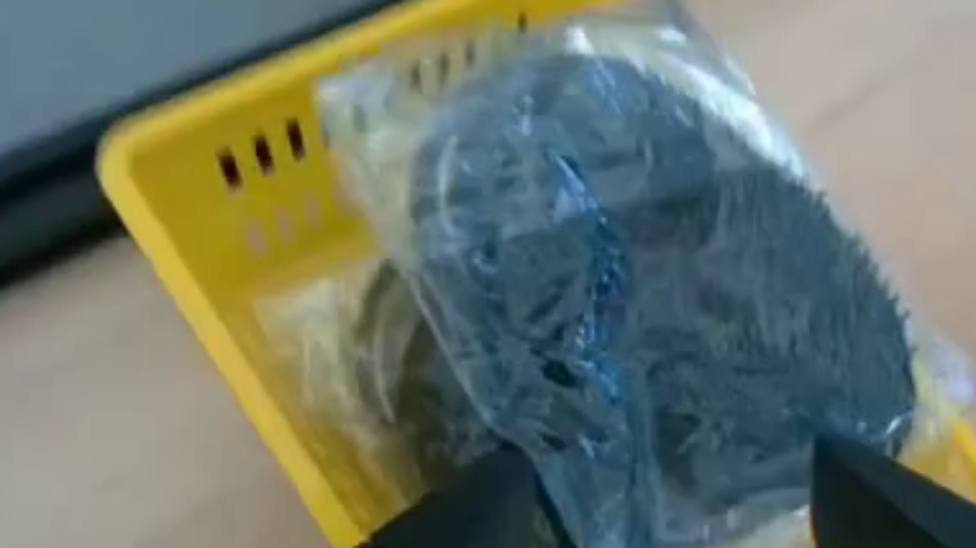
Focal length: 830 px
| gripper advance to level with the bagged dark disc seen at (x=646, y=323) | 2.1in |
